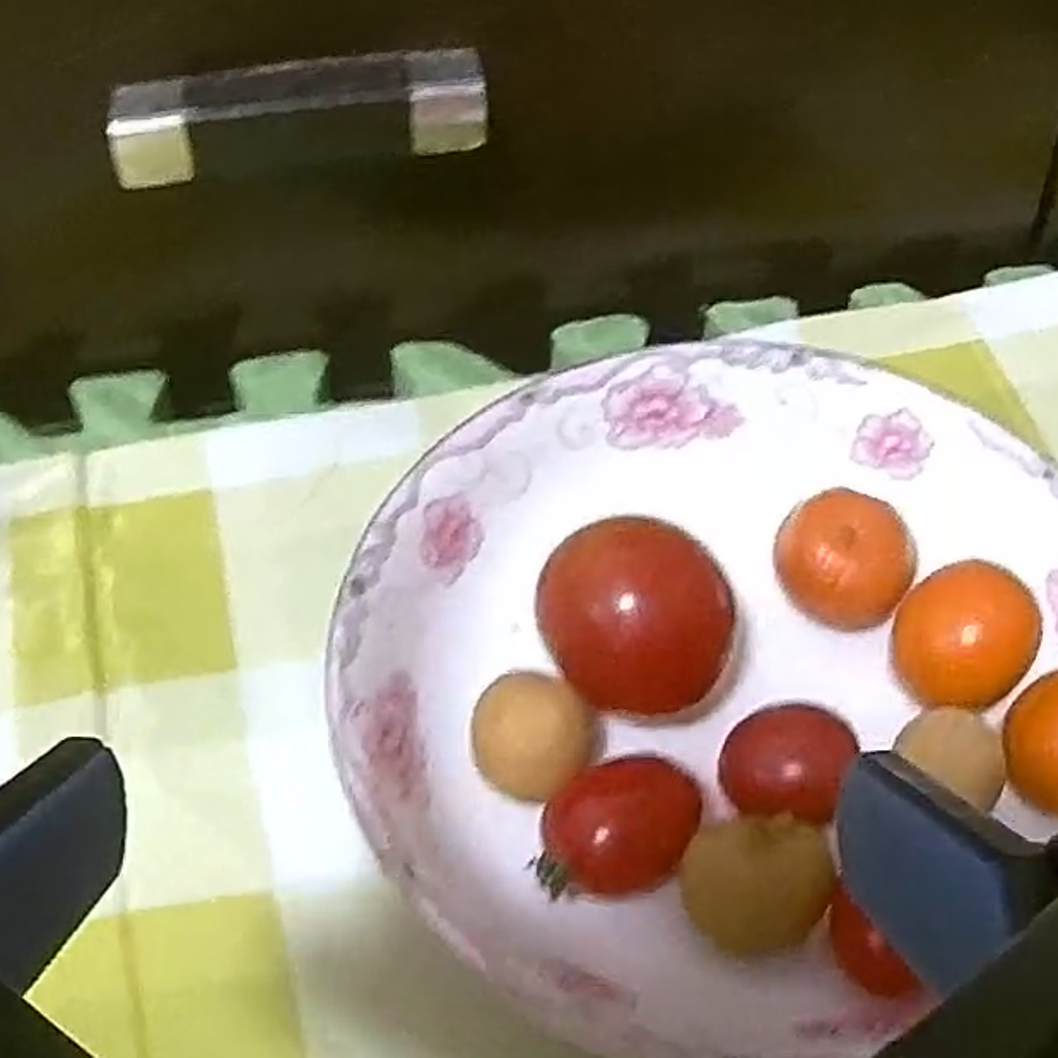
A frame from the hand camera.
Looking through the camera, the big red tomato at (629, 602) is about 25.6cm away.
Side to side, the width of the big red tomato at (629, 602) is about 4.1cm.
